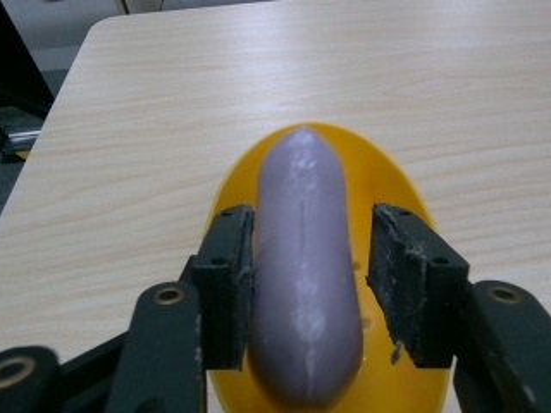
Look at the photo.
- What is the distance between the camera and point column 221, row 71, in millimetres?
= 284
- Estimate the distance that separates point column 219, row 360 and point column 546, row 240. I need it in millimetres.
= 179
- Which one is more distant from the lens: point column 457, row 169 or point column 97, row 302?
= point column 457, row 169
